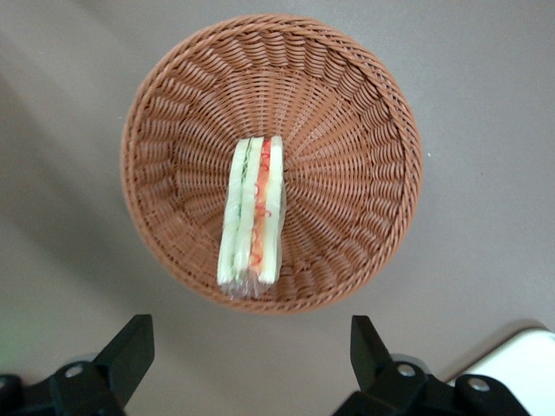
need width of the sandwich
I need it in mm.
54 millimetres

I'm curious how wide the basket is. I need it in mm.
287 millimetres

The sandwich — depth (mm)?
297 millimetres

